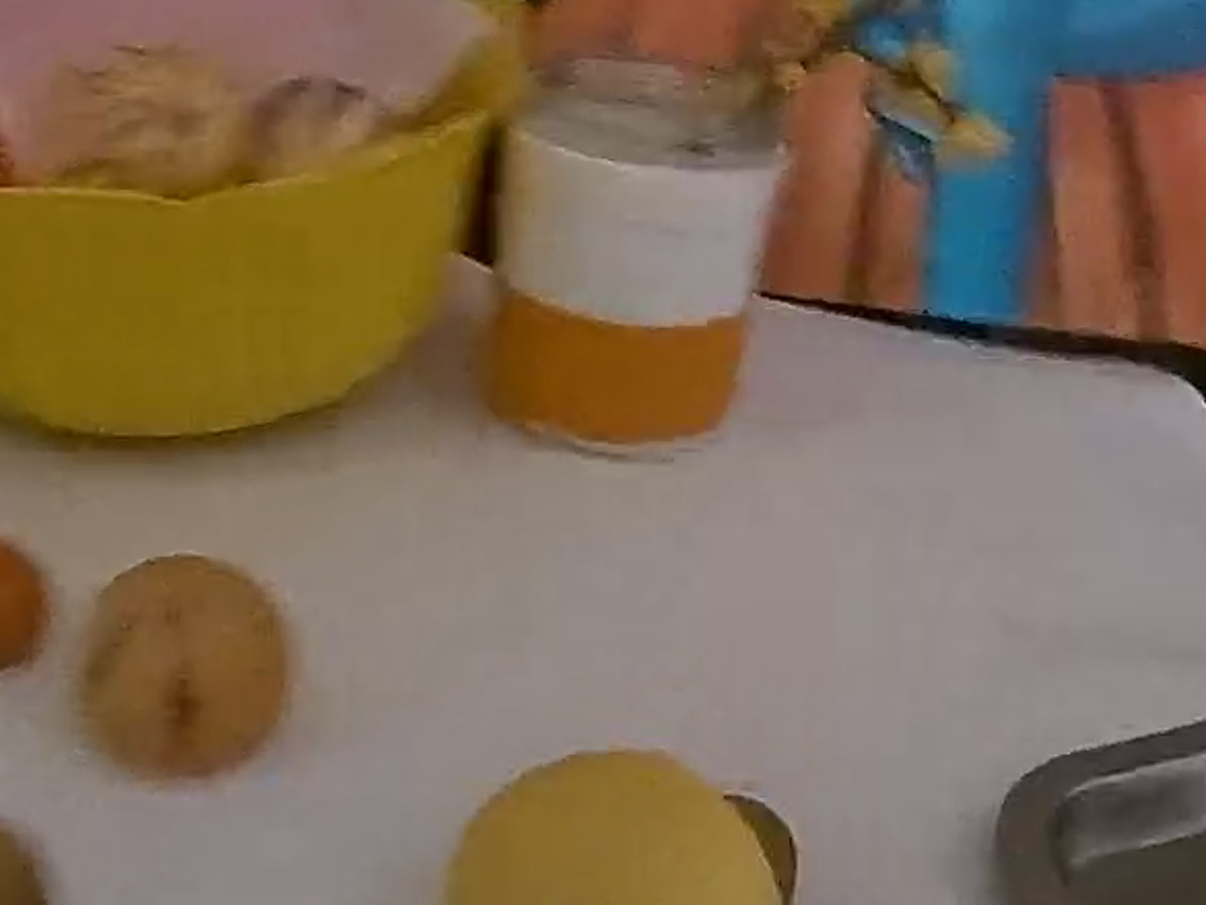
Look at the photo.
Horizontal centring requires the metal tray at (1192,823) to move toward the left.
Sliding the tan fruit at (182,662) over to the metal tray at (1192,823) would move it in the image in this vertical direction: down.
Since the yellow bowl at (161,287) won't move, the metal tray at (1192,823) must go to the left in the image to meet it.
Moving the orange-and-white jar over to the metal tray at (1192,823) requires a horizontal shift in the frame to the right.
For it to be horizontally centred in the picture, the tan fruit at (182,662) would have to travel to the right.
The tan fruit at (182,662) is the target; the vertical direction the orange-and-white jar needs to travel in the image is down.
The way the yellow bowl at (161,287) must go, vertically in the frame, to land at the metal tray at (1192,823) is down.
